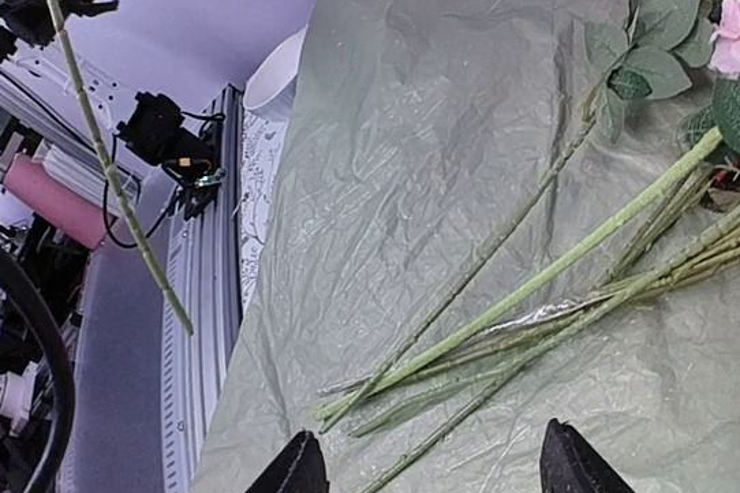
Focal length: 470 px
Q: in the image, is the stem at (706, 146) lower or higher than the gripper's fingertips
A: higher
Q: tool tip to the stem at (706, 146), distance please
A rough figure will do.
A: about 7 inches
